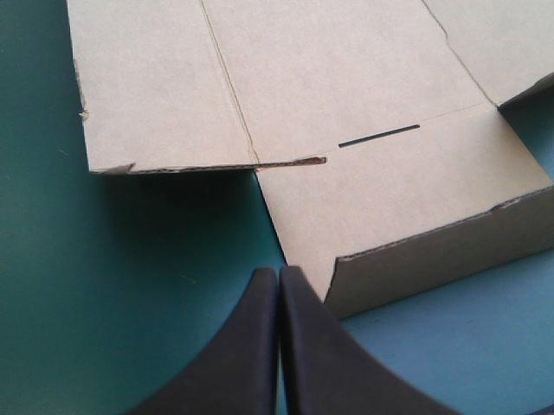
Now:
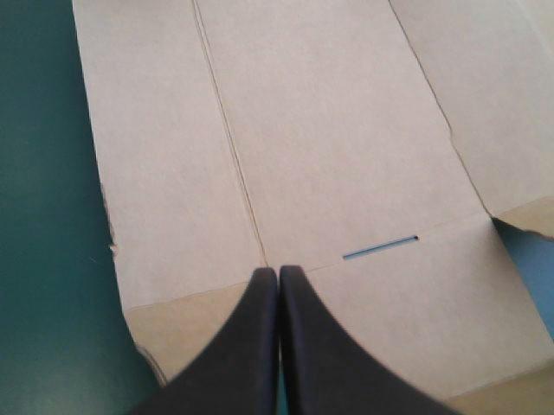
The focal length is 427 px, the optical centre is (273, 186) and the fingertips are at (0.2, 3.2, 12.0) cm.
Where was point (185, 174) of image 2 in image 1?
[166, 65]
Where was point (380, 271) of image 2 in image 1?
[380, 156]
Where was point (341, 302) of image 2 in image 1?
[338, 184]
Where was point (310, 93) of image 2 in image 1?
[299, 7]
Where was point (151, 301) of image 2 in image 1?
[123, 165]
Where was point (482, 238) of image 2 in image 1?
[488, 124]
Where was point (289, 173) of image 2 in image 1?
[279, 73]
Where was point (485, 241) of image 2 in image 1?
[491, 127]
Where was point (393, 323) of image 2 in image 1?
[397, 202]
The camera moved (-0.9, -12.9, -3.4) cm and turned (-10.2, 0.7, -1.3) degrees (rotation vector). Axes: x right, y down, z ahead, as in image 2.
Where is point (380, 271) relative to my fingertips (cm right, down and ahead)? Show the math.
Same point in image 1: (380, 156)
Lens distortion: small
Without the rotation = (380, 156) rotated by (10.2, -0.7, 1.3) degrees = (379, 81)
Parallax in y = 81 - 271 = -190 px
Pixels from centre = 81 - 186 = -105 px
Depth = (focal length * move down - pixels from centre * move ahead) / parallax = (427 * (-12.9) - (-105) * (-3.4)) / (-190) = (-5508.3 - 357) / (-190) = -5865.3 / (-190) = 30.9 cm
Right of the camera = (x - centre x) * depth / focal length = (380 - 273) * 30.9 / 427 = 7.7 cm
Down from the camera = (y - centre y) * depth / focal length = (271 - 186) * 30.9 / 427 = 6.2 cm
Offset = (right, down, depth) - fingertips = (7.7, 6.2, 30.9) - (0.2, 3.2, 12.0) = (7.5, 3.0, 18.9) cm
Between the fingers? no
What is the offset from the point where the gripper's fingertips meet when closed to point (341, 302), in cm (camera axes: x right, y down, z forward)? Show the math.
Same point in image 1: (338, 184)
Lens distortion: small
Without the rotation = (338, 184) rotated by (10.2, -0.7, 1.3) degrees = (335, 109)
Parallax in y = 109 - 302 = -193 px
Pixels from centre = 109 - 186 = -77 px
Depth = (focal length * move down - pixels from centre * move ahead) / parallax = (427 * (-12.9) - (-77) * (-3.4)) / (-193) = (-5508.3 - 261.8) / (-193) = -5770.1 / (-193) = 29.9 cm
Right of the camera = (x - centre x) * depth / focal length = (341 - 273) * 29.9 / 427 = 4.8 cm
Down from the camera = (y - centre y) * depth / focal length = (302 - 186) * 29.9 / 427 = 8.1 cm
Offset = (right, down, depth) - fingertips = (4.8, 8.1, 29.9) - (0.2, 3.2, 12.0) = (4.6, 4.9, 17.9) cm
Between the fingers? no
